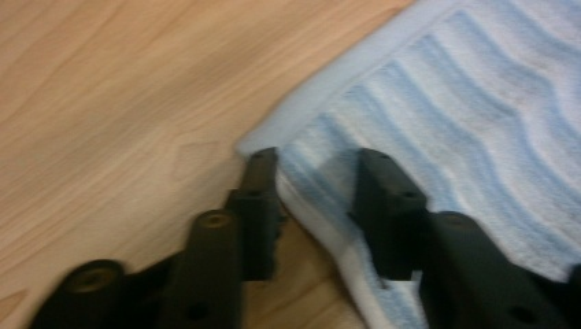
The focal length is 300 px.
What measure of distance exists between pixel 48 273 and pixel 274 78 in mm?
111

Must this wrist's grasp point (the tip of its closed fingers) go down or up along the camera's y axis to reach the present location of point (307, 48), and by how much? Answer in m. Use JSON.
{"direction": "up", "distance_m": 0.055}

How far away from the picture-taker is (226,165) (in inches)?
4.48

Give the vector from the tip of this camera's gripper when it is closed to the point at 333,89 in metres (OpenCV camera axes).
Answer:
(0.007, -0.037, 0.004)

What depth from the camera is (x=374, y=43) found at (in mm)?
121

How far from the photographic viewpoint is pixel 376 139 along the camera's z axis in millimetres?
100

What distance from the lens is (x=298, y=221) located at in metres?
0.097

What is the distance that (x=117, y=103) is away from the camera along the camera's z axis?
0.381 feet

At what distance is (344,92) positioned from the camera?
0.118m

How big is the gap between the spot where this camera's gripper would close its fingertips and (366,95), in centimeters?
4.1

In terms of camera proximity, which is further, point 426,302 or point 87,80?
point 87,80

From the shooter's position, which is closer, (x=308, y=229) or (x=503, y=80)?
(x=308, y=229)

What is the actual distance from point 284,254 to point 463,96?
0.095 m

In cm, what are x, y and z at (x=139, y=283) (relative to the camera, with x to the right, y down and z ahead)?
(-3.2, 2.5, 6.2)

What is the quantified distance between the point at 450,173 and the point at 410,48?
0.173 feet

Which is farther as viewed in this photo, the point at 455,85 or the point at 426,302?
the point at 455,85

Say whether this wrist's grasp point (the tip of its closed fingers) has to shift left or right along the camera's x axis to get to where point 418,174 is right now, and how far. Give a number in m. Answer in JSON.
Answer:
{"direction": "right", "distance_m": 0.036}

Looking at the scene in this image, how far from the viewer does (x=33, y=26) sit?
12.0 centimetres

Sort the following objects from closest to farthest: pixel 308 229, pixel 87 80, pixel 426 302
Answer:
pixel 426 302 < pixel 308 229 < pixel 87 80

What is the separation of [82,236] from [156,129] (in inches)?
1.88

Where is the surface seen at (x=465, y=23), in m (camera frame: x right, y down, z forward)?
(0.072, -0.058, 0.122)

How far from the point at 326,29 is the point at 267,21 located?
24 mm

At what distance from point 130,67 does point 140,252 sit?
7.2 cm

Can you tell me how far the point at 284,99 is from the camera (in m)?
0.118

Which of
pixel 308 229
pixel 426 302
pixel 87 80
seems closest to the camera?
pixel 426 302

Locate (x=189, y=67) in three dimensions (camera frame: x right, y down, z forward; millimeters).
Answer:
(-40, -39, 119)

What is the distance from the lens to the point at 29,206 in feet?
0.362
